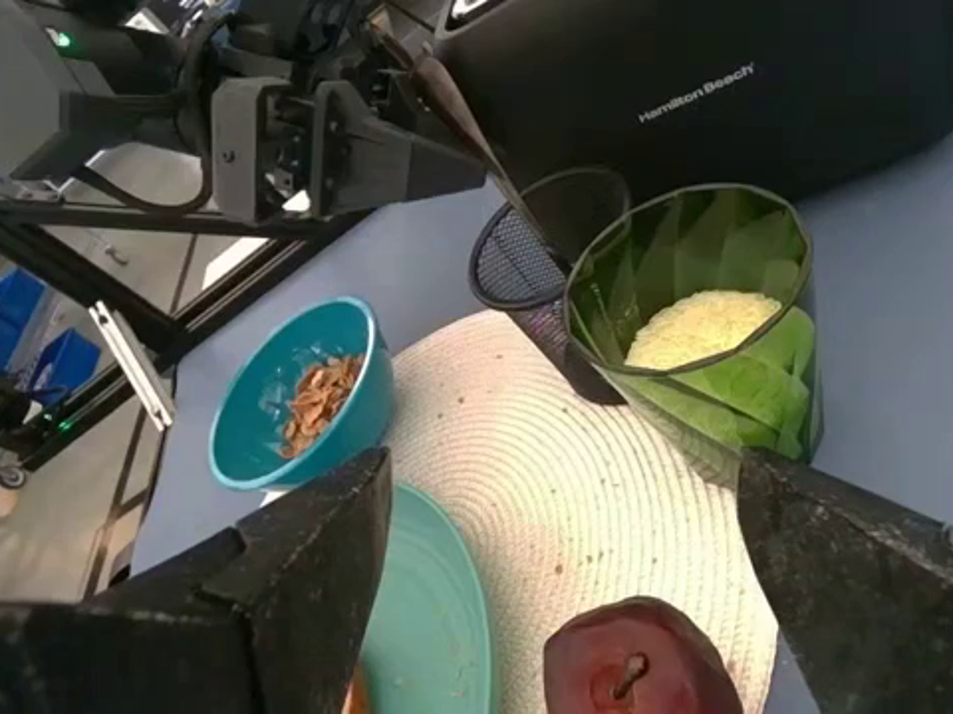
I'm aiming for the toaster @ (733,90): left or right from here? right
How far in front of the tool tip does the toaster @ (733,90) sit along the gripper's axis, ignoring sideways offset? roughly 23.4 centimetres
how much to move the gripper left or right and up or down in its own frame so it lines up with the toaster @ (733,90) right 10.0 centimetres, up 7.0 centimetres
